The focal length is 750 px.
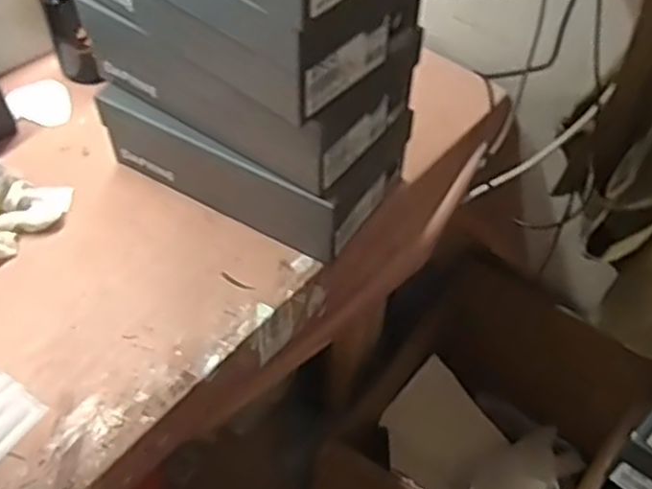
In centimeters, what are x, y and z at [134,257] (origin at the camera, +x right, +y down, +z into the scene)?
(-20.3, 1.5, 79.4)

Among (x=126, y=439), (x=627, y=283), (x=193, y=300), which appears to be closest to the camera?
(x=126, y=439)

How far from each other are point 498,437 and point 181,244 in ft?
2.36

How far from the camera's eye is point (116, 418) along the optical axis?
669 millimetres

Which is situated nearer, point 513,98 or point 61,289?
point 61,289

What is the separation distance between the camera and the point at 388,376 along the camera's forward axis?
110.1 centimetres

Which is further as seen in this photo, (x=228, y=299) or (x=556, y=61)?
(x=556, y=61)

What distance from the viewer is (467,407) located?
126.8cm

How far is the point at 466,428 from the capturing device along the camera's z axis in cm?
125.1

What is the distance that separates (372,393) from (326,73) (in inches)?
22.96

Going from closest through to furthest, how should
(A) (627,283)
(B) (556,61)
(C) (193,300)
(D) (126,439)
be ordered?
1. (D) (126,439)
2. (C) (193,300)
3. (A) (627,283)
4. (B) (556,61)

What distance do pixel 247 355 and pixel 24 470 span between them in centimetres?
23.6

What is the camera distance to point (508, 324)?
152.4 centimetres

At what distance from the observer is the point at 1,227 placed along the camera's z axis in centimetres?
80.3

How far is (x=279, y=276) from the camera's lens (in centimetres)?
78.0

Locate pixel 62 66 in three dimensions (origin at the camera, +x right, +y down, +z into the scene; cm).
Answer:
(-33.5, -22.1, 98.2)

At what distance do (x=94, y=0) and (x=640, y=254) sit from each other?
0.61m

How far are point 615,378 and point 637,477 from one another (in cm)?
73.4

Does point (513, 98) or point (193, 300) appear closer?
point (193, 300)

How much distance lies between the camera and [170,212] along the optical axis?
2.744 feet

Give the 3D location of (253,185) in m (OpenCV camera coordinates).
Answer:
(-0.078, -0.060, 0.815)

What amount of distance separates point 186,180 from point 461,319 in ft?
2.81

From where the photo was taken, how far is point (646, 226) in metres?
0.81
